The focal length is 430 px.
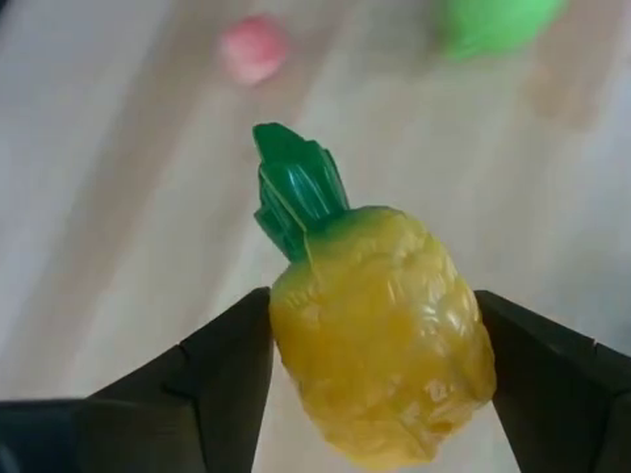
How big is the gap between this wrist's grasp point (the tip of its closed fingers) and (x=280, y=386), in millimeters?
89

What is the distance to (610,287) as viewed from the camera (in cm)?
19.0

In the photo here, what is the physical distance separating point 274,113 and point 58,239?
105 mm

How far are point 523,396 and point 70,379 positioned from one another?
17.0 cm

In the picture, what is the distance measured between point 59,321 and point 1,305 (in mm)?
23

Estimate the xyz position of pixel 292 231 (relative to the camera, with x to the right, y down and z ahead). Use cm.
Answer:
(-0.5, -0.1, 9.5)

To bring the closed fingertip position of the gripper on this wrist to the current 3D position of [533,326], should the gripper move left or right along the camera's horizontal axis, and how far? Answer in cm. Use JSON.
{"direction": "right", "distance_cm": 2.5}

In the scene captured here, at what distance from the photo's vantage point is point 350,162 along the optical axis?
7.59 inches

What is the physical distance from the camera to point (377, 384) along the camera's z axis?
0.079 metres

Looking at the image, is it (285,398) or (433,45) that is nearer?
(285,398)

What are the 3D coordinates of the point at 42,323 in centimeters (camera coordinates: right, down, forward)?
(-10.9, 3.5, 17.8)

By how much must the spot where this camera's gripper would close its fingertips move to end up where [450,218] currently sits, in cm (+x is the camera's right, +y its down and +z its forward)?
(4.4, -2.7, 8.3)

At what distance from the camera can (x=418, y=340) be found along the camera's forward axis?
0.078 m

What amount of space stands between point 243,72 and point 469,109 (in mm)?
105

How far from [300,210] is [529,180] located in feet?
0.485

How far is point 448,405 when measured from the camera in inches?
3.16

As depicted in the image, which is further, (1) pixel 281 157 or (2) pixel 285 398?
(2) pixel 285 398

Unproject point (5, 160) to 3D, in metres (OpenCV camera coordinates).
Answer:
(-0.129, -0.032, 0.185)

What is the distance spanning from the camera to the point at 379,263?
8.2 centimetres

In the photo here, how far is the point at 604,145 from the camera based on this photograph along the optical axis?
19.9 centimetres

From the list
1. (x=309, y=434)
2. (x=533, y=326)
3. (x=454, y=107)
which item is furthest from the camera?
(x=454, y=107)

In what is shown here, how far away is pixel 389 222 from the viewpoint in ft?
0.287

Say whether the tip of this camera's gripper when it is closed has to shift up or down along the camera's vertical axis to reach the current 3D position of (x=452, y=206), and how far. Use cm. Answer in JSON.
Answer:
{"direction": "up", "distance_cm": 3.2}

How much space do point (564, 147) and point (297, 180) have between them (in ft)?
0.540

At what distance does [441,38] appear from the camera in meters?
0.202

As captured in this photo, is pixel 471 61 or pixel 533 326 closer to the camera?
pixel 533 326

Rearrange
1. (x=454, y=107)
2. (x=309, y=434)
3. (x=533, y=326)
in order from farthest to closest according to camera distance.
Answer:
(x=454, y=107) > (x=309, y=434) > (x=533, y=326)
